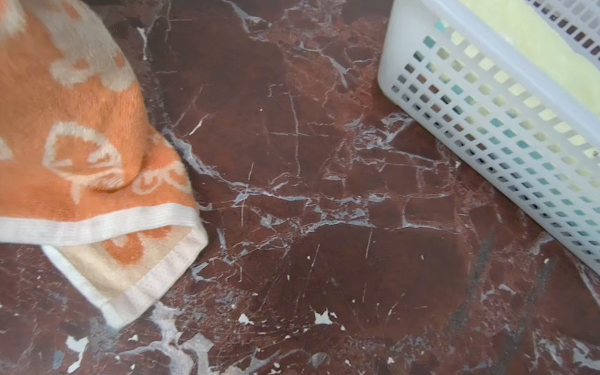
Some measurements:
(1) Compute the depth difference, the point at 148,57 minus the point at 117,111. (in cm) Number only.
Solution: 5.1
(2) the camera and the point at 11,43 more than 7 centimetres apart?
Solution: Yes
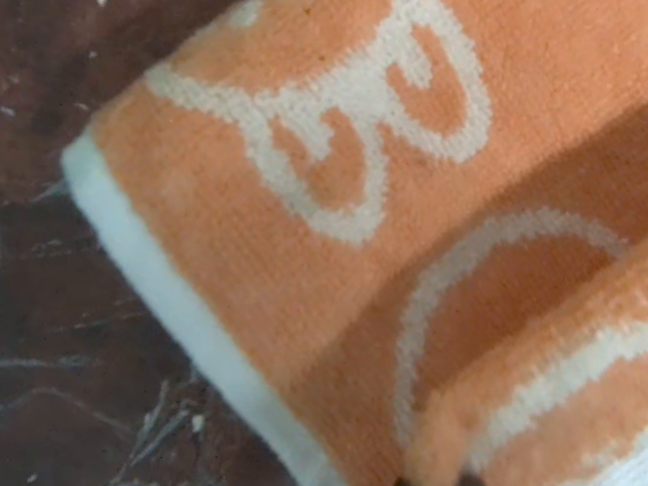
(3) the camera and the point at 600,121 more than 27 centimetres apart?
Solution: No
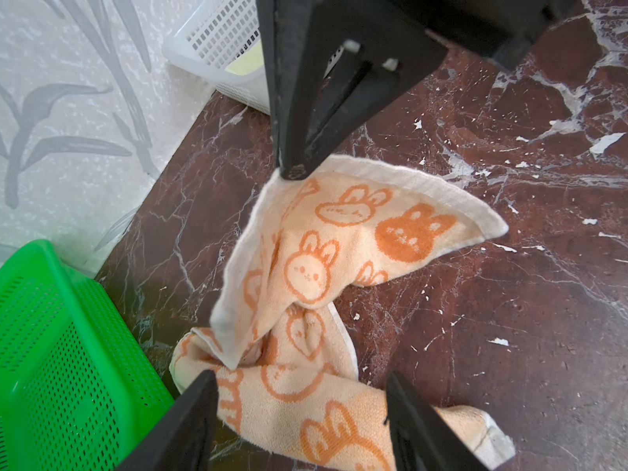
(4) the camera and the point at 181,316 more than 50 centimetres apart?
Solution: No
